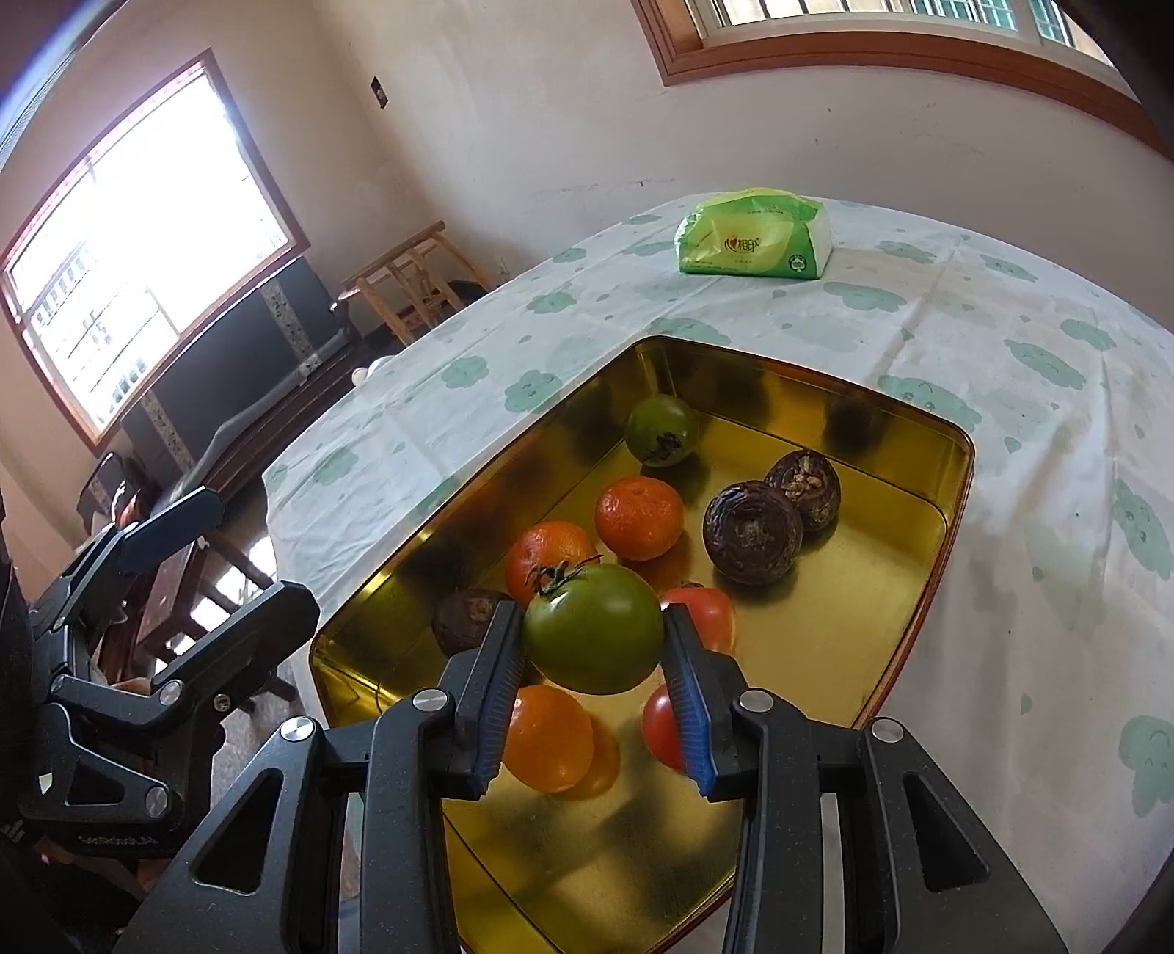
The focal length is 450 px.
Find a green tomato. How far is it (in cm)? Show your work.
Pixel: (593, 630)
Opposite edges: (526, 620), (661, 625)
Size in the image = √((661 − 526)² + (625 − 620)²) = 135 px
Real size ≈ 3.3 cm
Depth = focal length × real size / size in the image = 450 × 3.3 / 135 = 11.0 cm
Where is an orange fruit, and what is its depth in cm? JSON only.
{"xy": [547, 738], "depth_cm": 13.1}
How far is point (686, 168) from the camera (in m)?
0.810
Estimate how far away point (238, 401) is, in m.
1.870
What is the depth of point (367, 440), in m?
0.373
